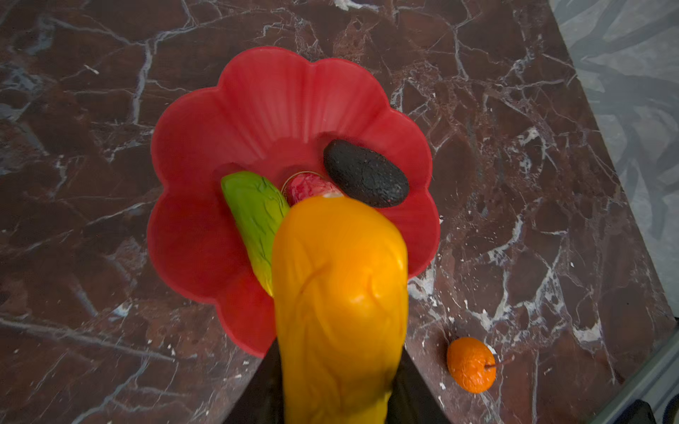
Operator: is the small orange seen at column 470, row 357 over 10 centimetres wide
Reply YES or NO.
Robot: NO
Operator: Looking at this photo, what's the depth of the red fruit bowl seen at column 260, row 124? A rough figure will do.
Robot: Roughly 24 centimetres
